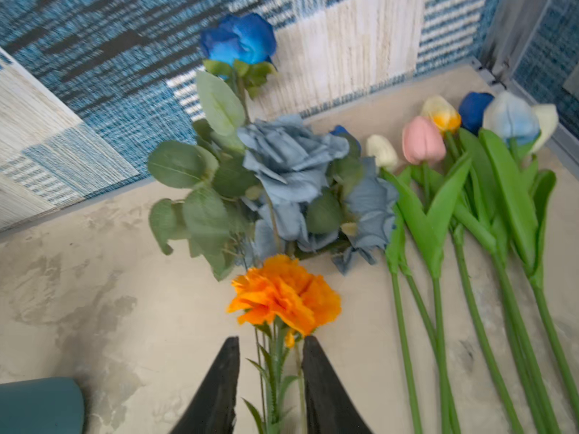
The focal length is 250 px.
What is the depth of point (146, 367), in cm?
26.5
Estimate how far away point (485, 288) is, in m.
0.202
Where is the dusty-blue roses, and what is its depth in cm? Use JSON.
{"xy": [288, 162], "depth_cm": 19.4}
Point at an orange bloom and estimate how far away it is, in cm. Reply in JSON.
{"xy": [284, 292], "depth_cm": 14.2}
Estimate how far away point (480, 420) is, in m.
0.170
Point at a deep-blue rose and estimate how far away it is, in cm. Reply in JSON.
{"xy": [240, 37], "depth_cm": 21.9}
